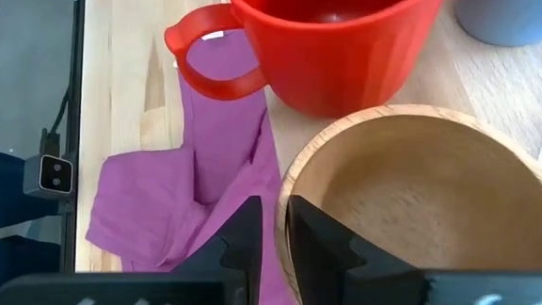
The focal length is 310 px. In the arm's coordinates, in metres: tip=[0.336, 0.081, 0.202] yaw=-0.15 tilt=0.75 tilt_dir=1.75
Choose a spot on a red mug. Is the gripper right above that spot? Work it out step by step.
Red mug: pixel (337, 42)
Going straight down, the gripper lands at: (320, 242)
Offset right in the picture ~ 0.025 m
Offset up in the picture ~ 0.047 m
Picture right, in the arm's axes = (cos(yaw), sin(yaw)) = (cos(-0.15), sin(-0.15)) = (0.989, -0.149)
Picture up, in the arm's axes = (-sin(yaw), cos(yaw)) = (0.149, 0.989)
Move = offset right * picture right + offset up * picture up = 0.025 * (0.989, -0.149) + 0.047 * (0.149, 0.989) = (0.032, 0.043) m
Target = tip + move = (0.336, 0.081) + (0.032, 0.043) = (0.368, 0.124) m
Length of the move = sqrt(0.032**2 + 0.043**2) = 0.054 m
Lined up (within 0.02 m)? 0.054 >= 0.02, so no
